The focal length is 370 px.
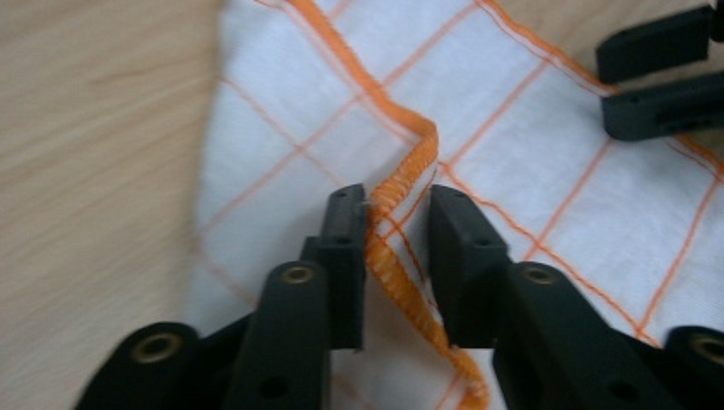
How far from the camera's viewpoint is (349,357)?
0.351 feet

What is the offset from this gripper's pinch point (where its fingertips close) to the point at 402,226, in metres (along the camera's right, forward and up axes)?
(0.002, -0.008, 0.002)

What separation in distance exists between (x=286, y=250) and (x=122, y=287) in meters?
0.05

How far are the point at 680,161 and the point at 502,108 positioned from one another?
83 mm

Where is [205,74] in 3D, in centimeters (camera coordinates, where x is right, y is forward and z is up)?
(-6.4, 15.2, 5.4)

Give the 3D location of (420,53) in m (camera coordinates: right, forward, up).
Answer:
(0.027, 0.172, 0.071)

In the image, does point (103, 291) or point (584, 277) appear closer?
point (103, 291)

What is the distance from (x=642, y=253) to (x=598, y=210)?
0.073 ft

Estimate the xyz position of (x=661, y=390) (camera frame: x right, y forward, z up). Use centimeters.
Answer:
(3.9, 4.7, -2.4)

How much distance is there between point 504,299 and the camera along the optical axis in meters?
0.07

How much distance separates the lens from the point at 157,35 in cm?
15.8

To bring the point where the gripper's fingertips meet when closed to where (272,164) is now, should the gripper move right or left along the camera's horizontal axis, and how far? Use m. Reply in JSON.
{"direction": "left", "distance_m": 0.043}

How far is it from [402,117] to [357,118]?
0.02 metres

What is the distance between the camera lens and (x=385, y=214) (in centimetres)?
9.8

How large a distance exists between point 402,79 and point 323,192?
0.07m

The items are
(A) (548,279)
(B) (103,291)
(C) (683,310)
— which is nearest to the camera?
(A) (548,279)

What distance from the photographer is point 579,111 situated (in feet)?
0.56

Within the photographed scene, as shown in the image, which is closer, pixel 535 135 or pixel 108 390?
pixel 108 390

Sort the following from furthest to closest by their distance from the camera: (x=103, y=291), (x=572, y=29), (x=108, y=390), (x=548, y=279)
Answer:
1. (x=572, y=29)
2. (x=103, y=291)
3. (x=548, y=279)
4. (x=108, y=390)

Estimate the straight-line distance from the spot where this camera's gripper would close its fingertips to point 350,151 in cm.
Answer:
4.1

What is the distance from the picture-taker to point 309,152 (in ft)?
0.47

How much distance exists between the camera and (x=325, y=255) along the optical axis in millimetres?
77

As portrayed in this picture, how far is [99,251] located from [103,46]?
0.09 metres

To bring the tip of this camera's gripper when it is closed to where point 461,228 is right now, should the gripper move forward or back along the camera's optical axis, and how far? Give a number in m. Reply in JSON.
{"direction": "back", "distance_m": 0.030}

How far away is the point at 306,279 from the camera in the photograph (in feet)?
0.24

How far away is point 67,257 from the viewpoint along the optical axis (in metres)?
0.12

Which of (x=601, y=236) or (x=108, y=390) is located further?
(x=601, y=236)
